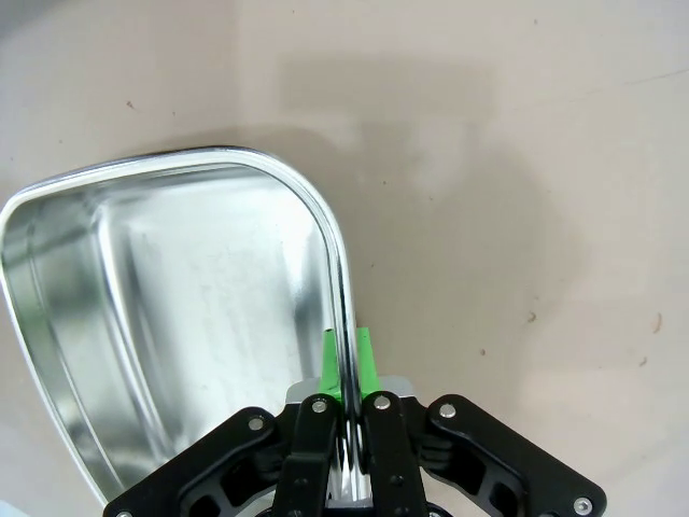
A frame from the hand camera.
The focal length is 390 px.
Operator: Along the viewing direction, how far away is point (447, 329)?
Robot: 159 mm.
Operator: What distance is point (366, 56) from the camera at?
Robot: 126 mm.
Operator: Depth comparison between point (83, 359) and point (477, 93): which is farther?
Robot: Point (83, 359).
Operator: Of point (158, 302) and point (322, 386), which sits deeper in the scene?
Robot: Point (158, 302).
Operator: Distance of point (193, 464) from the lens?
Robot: 82 mm.
